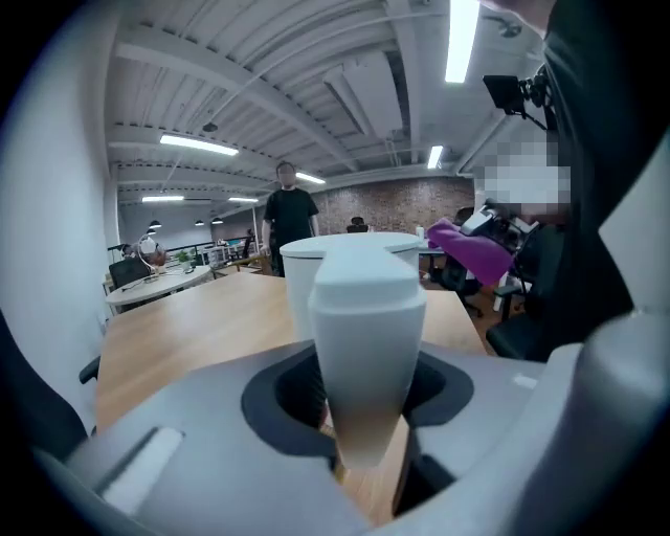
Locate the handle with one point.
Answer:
(365,345)

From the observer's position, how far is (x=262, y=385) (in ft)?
0.173
